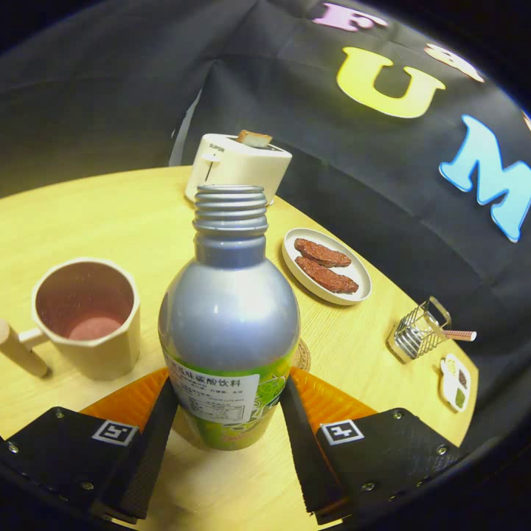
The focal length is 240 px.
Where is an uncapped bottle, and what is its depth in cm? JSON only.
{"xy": [230, 325], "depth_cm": 7.8}
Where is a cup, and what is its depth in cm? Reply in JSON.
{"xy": [87, 317], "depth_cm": 22.2}
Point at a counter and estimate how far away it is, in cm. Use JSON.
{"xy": [120, 220], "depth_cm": 38.8}
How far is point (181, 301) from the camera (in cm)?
8.6
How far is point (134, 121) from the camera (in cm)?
66.3
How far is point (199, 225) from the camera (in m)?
0.081
